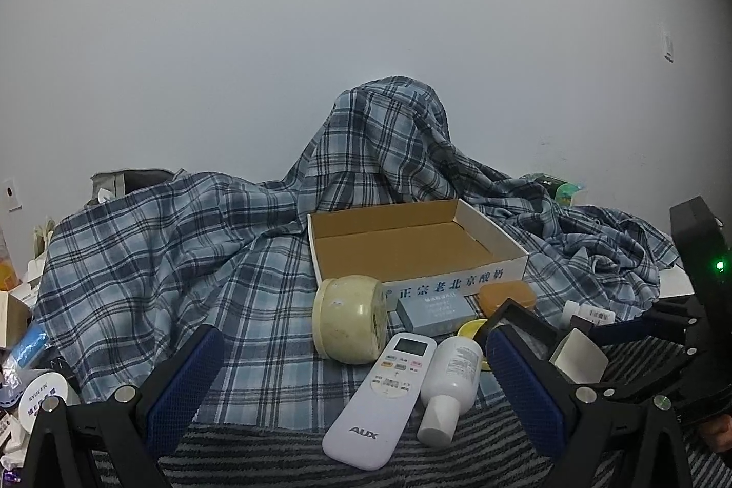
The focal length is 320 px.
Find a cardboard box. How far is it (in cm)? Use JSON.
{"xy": [423, 248], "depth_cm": 42.9}
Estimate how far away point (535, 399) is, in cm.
6.8
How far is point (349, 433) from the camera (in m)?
0.157
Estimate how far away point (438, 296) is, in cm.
30.4
